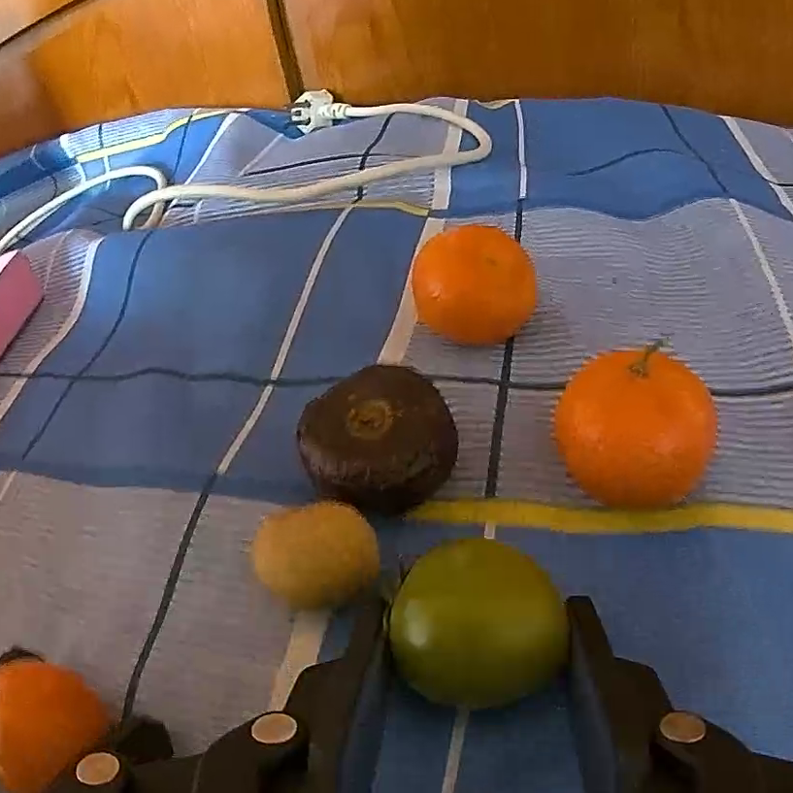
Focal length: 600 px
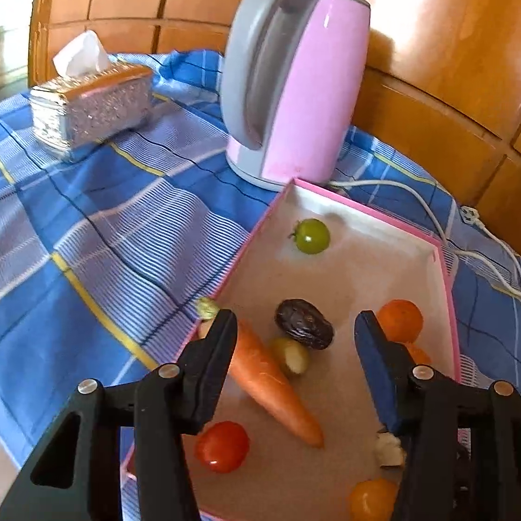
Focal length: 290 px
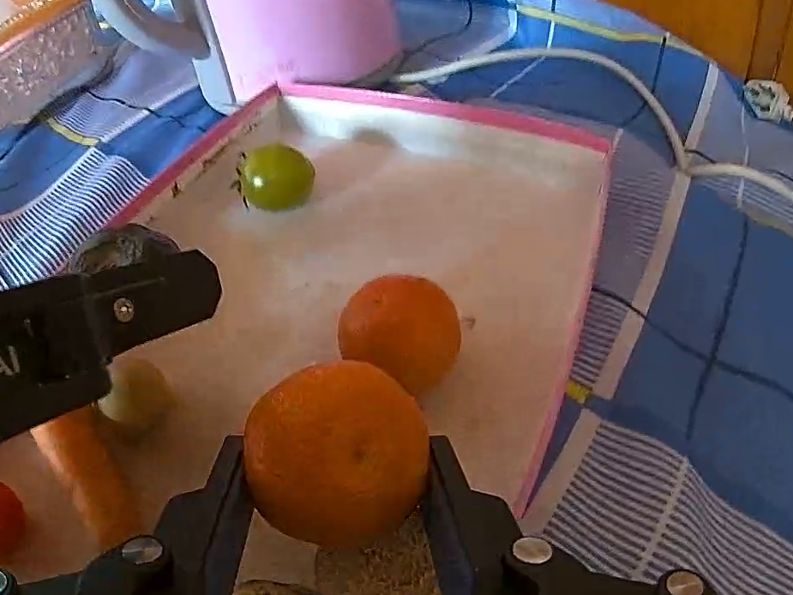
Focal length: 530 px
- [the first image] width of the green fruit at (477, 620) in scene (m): 0.033
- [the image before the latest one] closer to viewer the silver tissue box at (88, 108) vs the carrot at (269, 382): carrot
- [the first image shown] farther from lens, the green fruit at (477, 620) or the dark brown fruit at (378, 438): dark brown fruit
